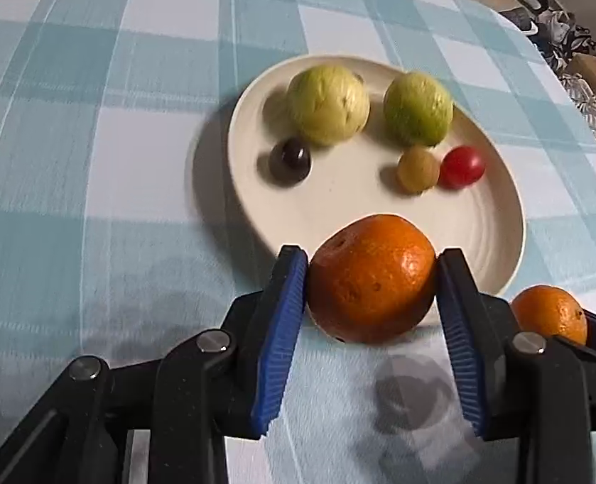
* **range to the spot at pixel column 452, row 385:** 9.9 in
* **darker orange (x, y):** column 371, row 279
